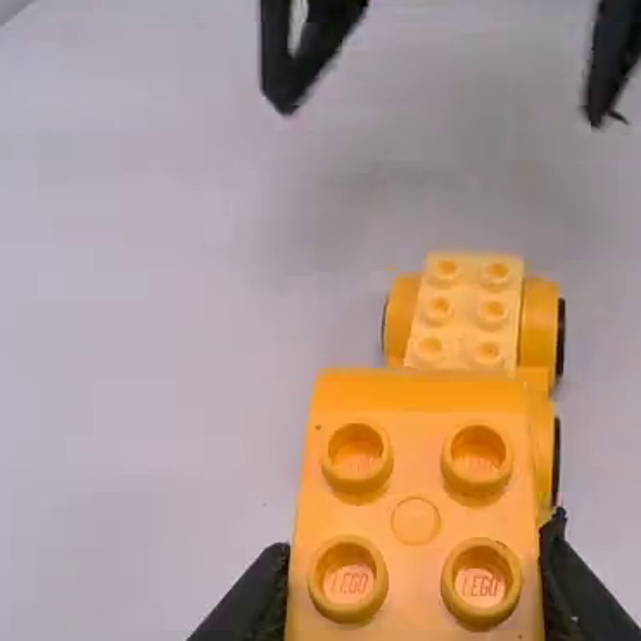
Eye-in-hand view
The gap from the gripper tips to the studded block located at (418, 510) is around 12 mm.
